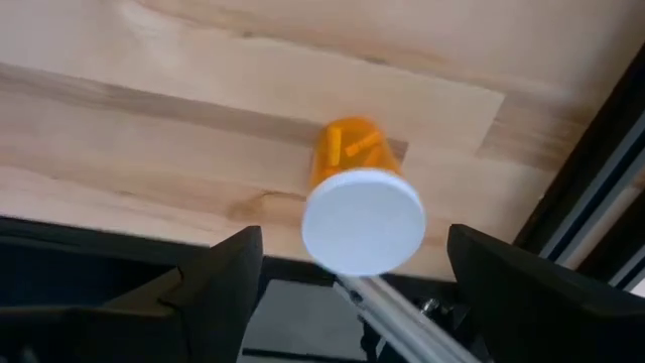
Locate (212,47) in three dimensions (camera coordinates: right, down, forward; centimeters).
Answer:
(-5.3, -6.1, 14.6)

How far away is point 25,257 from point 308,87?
21.4 cm

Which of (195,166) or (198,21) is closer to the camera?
(198,21)

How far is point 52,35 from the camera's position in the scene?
14.6 cm

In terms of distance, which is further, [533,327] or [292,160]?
[292,160]

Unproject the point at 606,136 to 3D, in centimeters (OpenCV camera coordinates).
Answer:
(13.4, -2.2, 15.6)

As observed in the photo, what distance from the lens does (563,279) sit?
6.6 cm

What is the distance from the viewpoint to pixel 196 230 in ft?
0.666

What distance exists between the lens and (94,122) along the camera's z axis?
0.545 ft

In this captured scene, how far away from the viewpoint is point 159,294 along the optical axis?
0.061 meters

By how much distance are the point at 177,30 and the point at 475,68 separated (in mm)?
135

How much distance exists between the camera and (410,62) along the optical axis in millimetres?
149

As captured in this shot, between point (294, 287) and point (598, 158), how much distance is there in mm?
188

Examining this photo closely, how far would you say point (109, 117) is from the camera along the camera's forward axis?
16.5 centimetres

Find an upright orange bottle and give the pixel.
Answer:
(355,151)

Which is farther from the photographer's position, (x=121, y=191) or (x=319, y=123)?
(x=121, y=191)

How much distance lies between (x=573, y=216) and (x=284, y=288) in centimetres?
17.7

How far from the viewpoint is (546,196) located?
0.605 ft
